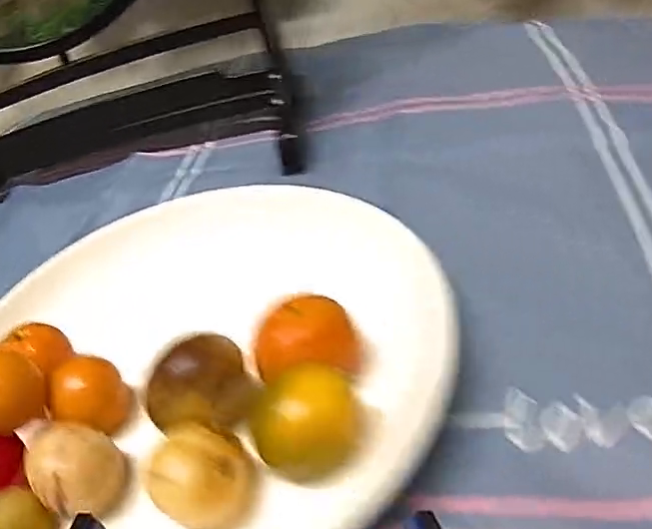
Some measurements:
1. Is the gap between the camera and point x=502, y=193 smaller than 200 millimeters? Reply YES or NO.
NO
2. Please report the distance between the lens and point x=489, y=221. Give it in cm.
32.3 centimeters
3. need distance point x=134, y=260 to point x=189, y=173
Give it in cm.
14.5 centimeters
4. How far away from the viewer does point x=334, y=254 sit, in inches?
12.1 inches
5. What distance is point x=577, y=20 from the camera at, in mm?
539 millimeters
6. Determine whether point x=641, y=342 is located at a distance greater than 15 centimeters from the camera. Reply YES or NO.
YES
